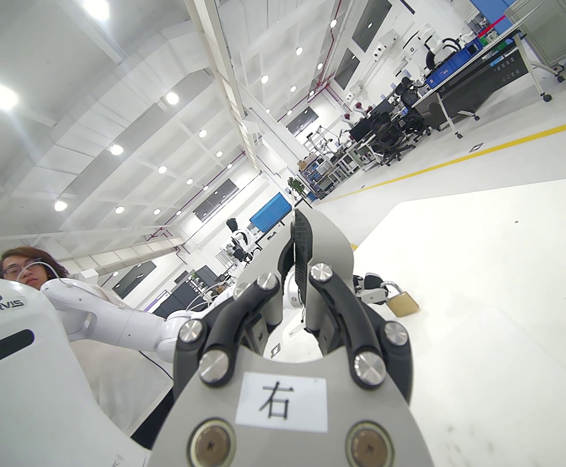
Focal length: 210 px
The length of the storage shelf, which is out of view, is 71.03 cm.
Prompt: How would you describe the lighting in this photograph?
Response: Bright, even indoor lighting

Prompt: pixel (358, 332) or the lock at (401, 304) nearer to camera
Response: pixel (358, 332)

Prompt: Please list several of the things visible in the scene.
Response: Gripper, padlock, white table, person, office chairs, ceiling lights

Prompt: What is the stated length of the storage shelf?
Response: 71.03 cm

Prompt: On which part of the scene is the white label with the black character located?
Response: The white label is on the grey body of the gripper in the foreground.

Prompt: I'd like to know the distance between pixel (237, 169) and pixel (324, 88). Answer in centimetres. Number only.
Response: 401

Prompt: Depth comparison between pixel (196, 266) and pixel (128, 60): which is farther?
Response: pixel (196, 266)

